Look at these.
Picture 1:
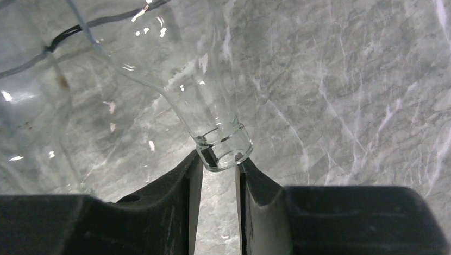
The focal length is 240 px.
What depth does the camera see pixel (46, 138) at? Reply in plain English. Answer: I'd say 17.9 centimetres.
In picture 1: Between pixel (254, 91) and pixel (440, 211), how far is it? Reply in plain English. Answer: roughly 19.2 centimetres
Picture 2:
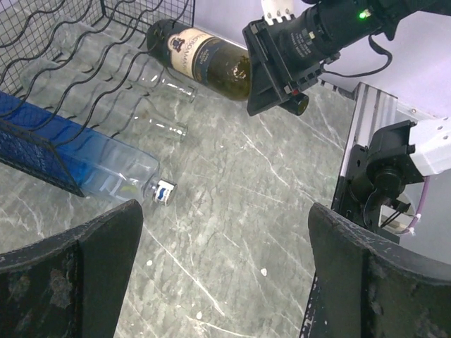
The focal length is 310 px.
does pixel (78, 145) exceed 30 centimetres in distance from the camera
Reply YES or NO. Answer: YES
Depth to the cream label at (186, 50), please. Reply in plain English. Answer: About 45.7 centimetres from the camera.
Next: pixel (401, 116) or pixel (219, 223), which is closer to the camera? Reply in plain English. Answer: Pretty sure it's pixel (219, 223).
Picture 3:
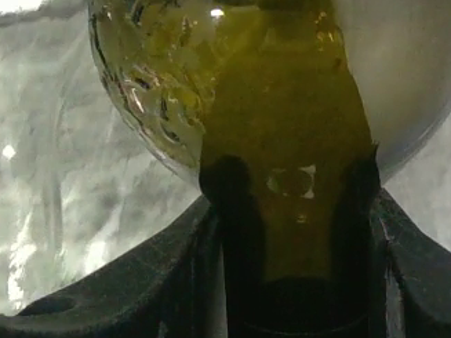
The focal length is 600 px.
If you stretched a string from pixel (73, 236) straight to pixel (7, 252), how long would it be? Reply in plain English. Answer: Looks like 1.8 centimetres.
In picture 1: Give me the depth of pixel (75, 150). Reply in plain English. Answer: About 18.2 centimetres.
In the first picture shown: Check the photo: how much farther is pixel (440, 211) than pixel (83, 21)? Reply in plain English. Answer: Depth difference is 4.1 centimetres.
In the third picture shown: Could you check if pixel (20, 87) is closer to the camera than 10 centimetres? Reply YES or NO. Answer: NO
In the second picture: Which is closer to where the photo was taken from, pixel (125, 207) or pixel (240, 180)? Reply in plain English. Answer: Looks like pixel (125, 207).
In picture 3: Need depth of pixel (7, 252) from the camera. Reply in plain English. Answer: I'd say 18.1 centimetres.
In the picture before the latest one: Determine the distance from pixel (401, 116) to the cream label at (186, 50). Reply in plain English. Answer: Somewhere around 48.9 centimetres.
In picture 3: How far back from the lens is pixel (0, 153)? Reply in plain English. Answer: It's roughly 17.9 centimetres from the lens.
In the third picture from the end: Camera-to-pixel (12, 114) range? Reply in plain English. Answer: About 17.4 centimetres.
